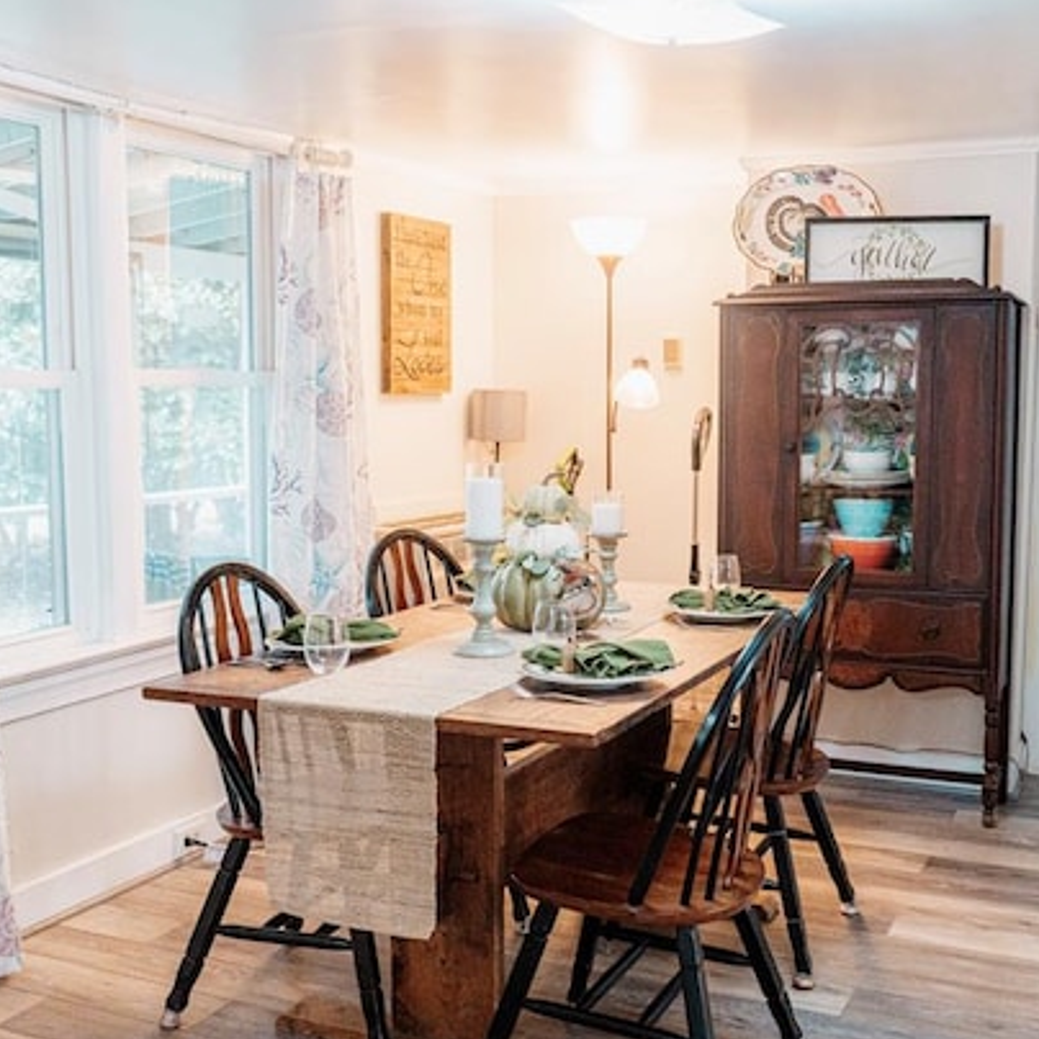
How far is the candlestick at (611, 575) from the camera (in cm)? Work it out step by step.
Edge pixels: (610, 535), (615, 616)
Actual span ≈ 20.9 cm
Apparent span = sqrt((615 - 610)^2 + (616 - 535)^2) = 81 px
Focal length ≈ 1390 px
Depth = focal length * actual span / apparent span = 1390 * 20.9 / 81 = 358.7 cm
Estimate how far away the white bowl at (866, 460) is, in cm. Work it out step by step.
Edge pixels: (840, 460), (892, 460)
Actual span ≈ 16.9 cm
Apparent span = 892 - 840 = 52 px
Depth = focal length * actual span / apparent span = 1390 * 16.9 / 52 = 451.7 cm
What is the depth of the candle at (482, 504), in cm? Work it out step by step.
Edge pixels: (486, 475), (484, 541)
Actual span ≈ 13.4 cm
Apparent span = sqrt((486 - 484)^2 + (541 - 475)^2) = 66 px
Depth = focal length * actual span / apparent span = 1390 * 13.4 / 66 = 282.2 cm
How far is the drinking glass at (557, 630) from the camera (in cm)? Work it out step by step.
Edge pixels: (559, 597), (559, 670)
Actual span ≈ 15.1 cm
Apparent span = 670 - 597 = 73 px
Depth = focal length * actual span / apparent span = 1390 * 15.1 / 73 = 287.5 cm
